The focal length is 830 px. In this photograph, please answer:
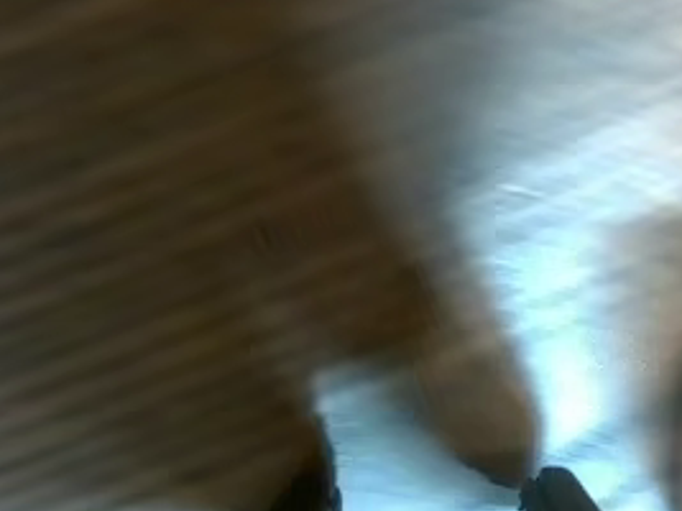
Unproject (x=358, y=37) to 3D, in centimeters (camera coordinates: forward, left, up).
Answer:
(7.3, -0.2, 1.9)

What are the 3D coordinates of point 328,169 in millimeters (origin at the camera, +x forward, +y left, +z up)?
(79, 1, 8)

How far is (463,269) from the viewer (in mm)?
85

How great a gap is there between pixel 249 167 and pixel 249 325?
0.056 ft

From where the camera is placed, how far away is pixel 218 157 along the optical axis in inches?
3.05

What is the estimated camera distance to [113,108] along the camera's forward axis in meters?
0.07

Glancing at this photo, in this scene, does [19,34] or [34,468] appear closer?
[19,34]

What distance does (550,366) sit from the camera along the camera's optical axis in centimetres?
9.2

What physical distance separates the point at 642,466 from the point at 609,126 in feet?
0.15

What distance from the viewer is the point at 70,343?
0.279 feet

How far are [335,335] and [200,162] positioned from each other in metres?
0.02

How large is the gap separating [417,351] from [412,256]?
1.2 cm

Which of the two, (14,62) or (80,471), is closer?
(14,62)

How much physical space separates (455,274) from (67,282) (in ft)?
0.12

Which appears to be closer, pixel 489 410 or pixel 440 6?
pixel 440 6

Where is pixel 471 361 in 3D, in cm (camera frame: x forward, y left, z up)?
(9.0, -1.4, -1.2)

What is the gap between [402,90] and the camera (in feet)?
0.25

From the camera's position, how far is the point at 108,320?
84 millimetres

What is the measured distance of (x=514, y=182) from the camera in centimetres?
8.1

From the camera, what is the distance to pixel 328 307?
0.281 feet
